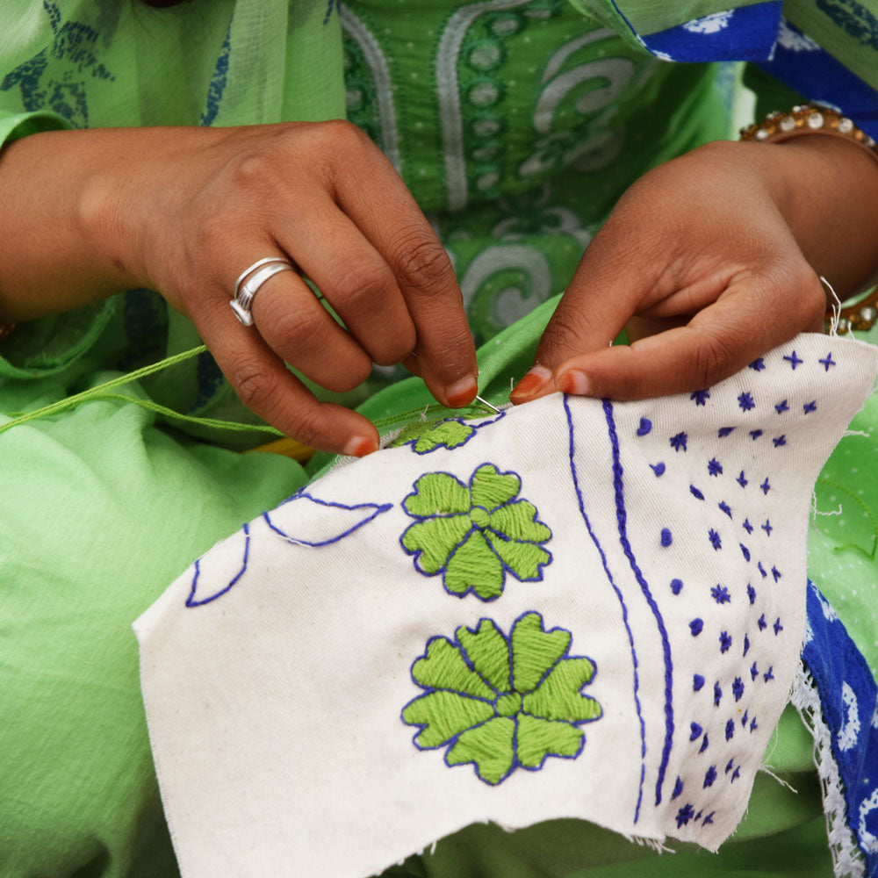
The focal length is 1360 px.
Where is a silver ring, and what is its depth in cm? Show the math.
Pixel: (255, 284)
Opposite edges: (234, 315), (277, 256)
Size in the image = sqrt((277 - 234)**2 + (315 - 256)**2) = 73 px
Actual size ~ 2.0 cm
Depth = focal length * actual size / size in the image = 1360 * 2.0 / 73 = 37.3 cm
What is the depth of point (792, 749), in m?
0.41
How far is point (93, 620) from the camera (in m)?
0.38
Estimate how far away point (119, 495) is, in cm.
40.7
